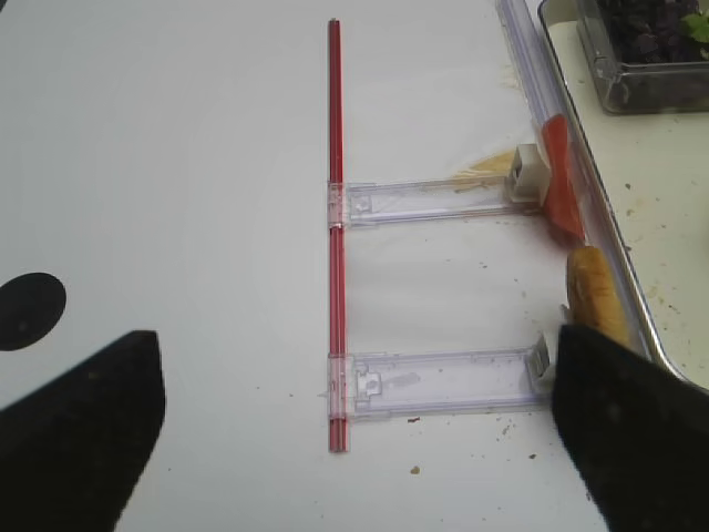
Prompt: The surface at (639, 103) — depth? Measure in metres. Use a full sentence.
Response: Seen from the camera, the surface at (639, 103) lies at a depth of 0.424 m.

Prompt: How far is the surface at (188, 436) from where the picture was taken? Measure in metres. Use a full sentence.
Response: The distance from the camera to the surface at (188, 436) is 0.327 m.

Prompt: Please give distance of the surface at (150, 191) from the surface at (207, 32). Measure in metres. Use a full sentence.
Response: From the surface at (150, 191) to the surface at (207, 32) it is 0.197 m.

Prompt: How far off is the surface at (188, 436) from the surface at (639, 103)? Measure in metres. Use a full sentence.
Response: As the crow flies, the surface at (639, 103) to the surface at (188, 436) is 0.402 m.

Prompt: How far back from the lens is the surface at (396, 83)? Measure in metres. Use a full sentence.
Response: Looking through the camera, the surface at (396, 83) is about 0.477 m away.

Prompt: Guess how far the surface at (624, 501) is from the lens. Measure in metres. Use a full sentence.
Response: The camera sees the surface at (624, 501) at a depth of 0.094 m.

